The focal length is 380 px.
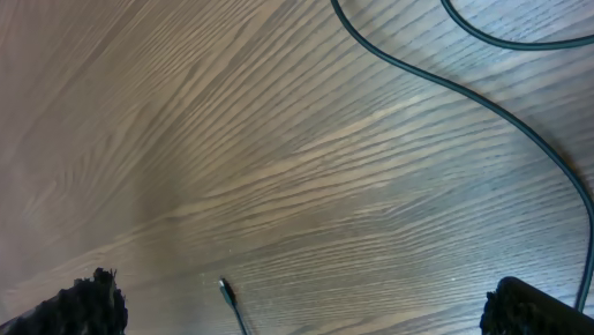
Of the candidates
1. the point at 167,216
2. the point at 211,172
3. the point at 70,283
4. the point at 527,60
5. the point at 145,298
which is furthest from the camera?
the point at 70,283

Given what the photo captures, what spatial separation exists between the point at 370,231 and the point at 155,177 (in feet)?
0.882

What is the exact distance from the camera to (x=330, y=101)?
299 mm

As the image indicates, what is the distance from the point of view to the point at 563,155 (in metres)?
0.224

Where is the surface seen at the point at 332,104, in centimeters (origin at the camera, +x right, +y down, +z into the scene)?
(2.9, -5.1, 30.0)

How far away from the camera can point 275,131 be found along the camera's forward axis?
1.104 feet

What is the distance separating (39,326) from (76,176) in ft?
1.793

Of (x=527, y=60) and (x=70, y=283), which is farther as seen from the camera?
(x=70, y=283)

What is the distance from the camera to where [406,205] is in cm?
28.8

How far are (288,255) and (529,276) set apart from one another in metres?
0.205

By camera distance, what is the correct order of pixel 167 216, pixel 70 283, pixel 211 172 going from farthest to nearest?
pixel 70 283 > pixel 167 216 > pixel 211 172

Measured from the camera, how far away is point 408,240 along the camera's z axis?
0.970ft

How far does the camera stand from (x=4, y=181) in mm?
689

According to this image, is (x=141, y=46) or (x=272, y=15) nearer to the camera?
(x=272, y=15)

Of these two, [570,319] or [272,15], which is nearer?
[570,319]

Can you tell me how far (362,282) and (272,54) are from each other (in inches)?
8.35

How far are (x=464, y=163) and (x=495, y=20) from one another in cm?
9.5

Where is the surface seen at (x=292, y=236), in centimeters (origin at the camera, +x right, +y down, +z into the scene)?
(-0.4, 6.5, 35.9)

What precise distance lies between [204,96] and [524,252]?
30.3cm

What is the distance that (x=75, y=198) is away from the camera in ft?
1.853

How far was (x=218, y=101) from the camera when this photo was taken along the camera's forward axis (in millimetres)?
363

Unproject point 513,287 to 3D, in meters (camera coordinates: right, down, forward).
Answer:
(0.051, 0.028, 0.086)

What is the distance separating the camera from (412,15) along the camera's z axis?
9.80 inches
